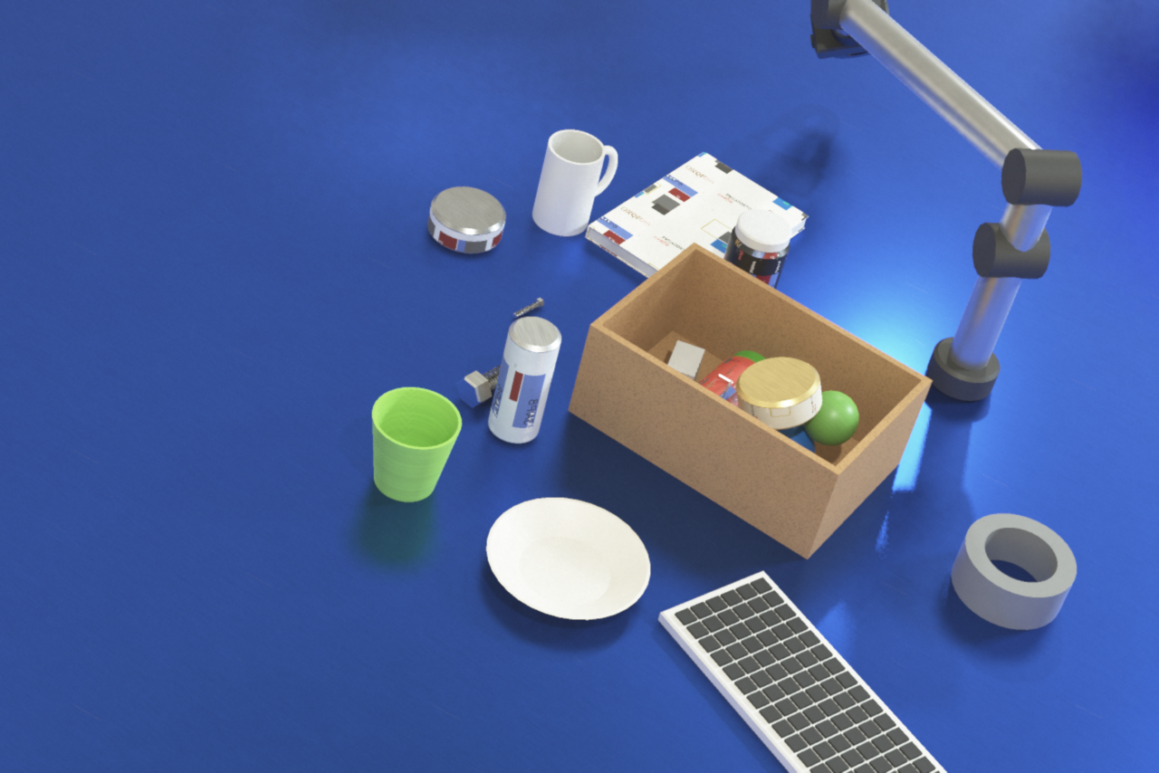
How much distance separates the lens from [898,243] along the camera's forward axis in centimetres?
275.4

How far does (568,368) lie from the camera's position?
8.097 ft

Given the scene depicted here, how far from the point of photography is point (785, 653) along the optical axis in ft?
7.20

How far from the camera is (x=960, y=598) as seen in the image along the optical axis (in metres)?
2.32

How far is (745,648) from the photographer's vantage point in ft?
7.20

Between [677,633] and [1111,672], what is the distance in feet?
1.46

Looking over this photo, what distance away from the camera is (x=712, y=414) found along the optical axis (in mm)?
2302

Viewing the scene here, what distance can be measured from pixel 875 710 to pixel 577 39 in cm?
112.2

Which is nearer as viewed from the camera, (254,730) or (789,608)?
(254,730)

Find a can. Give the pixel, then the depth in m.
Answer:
[780, 392], 2.306 m

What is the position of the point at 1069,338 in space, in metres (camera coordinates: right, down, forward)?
(0.571, -0.056, 2.681)

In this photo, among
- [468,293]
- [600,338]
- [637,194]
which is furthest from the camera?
[637,194]

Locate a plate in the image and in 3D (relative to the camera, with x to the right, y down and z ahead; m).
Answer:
[568,558], at (-0.011, 0.169, 2.251)

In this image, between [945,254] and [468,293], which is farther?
[945,254]

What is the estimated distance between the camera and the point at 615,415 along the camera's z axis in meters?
2.38

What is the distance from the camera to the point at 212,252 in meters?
2.50

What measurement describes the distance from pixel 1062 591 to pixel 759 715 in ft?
1.19

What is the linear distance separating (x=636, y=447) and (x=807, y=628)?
0.28 meters

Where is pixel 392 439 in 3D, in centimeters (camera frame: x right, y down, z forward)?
(-17.9, 5.1, 221.0)
